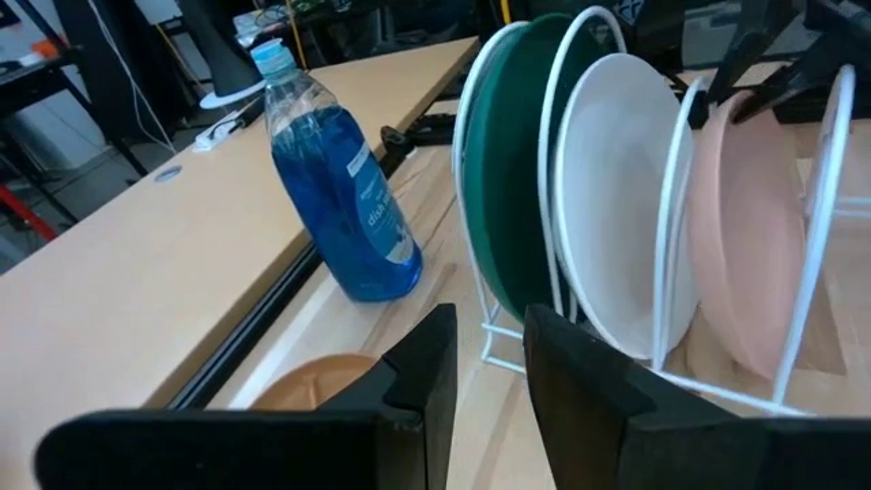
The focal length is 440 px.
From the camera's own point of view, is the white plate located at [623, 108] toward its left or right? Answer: right
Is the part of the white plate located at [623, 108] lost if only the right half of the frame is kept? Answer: no
